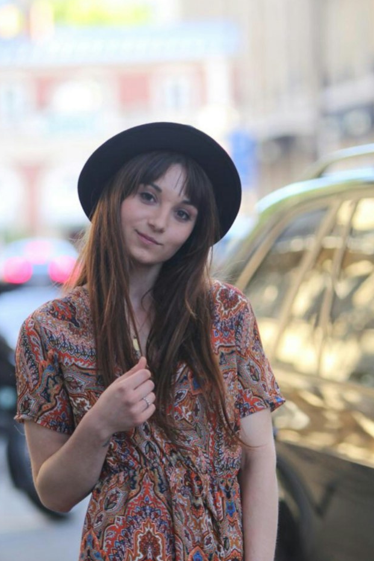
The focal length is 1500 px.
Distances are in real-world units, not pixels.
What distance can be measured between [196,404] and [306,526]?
1348 millimetres

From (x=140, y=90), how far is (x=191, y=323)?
216 ft

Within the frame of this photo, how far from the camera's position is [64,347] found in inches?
103

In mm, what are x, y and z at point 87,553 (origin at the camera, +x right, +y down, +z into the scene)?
(-171, 469, 2561)

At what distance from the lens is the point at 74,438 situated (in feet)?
8.19

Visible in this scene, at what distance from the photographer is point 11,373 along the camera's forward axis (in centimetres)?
836

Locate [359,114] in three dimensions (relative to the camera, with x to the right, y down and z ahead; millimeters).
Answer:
(3517, -3392, 30821)

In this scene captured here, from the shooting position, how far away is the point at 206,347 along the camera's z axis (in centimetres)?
264

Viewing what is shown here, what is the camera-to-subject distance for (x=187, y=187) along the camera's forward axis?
2705mm

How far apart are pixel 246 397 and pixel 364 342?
140 cm

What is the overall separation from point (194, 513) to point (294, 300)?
179 cm

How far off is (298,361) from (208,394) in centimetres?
160

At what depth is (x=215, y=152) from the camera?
8.94 ft

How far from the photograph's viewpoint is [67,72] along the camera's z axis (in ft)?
221

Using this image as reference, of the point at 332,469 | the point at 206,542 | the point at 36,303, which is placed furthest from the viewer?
the point at 36,303

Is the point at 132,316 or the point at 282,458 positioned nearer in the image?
the point at 132,316

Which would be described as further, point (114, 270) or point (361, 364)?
point (361, 364)

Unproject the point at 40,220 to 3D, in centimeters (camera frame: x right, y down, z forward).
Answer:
(-626, -255, 6416)

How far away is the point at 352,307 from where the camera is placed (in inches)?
161

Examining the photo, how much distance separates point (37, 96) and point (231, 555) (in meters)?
66.0

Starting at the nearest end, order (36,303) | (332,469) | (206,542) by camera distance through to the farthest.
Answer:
(206,542) → (332,469) → (36,303)

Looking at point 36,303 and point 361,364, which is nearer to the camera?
point 361,364

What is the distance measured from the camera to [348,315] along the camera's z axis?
4093 millimetres
